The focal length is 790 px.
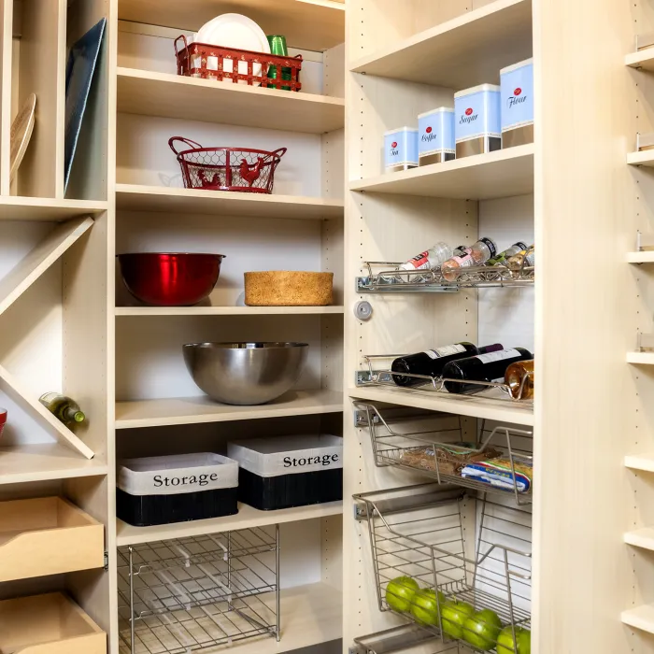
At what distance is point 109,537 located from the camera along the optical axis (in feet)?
5.89

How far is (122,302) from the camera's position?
218 cm

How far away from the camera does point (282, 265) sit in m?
2.40

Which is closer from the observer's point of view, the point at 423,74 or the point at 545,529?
the point at 545,529

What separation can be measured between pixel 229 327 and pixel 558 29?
4.14 ft

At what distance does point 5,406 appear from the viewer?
2.03 meters

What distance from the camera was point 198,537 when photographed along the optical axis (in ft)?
7.54

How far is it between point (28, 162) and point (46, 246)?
22 cm

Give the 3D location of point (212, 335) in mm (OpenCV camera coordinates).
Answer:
(-331, 26, 2301)

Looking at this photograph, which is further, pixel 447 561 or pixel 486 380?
pixel 447 561

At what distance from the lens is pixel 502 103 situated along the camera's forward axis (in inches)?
60.7

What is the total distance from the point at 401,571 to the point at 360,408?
1.43 ft

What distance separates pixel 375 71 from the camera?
6.38 feet

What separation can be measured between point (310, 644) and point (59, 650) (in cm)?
66

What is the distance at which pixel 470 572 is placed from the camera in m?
2.00

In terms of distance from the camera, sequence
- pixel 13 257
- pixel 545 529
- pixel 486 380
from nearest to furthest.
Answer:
pixel 545 529, pixel 486 380, pixel 13 257

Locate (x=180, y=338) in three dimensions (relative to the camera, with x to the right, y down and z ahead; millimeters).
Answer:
(-415, 33, 2254)

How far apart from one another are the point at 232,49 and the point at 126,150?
17.0 inches

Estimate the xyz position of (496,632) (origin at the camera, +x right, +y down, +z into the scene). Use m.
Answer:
(0.37, 0.66, 1.71)

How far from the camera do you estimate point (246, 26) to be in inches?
79.8

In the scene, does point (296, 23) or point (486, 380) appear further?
point (296, 23)

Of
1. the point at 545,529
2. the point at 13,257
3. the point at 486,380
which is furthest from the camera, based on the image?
the point at 13,257

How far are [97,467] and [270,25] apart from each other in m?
1.28
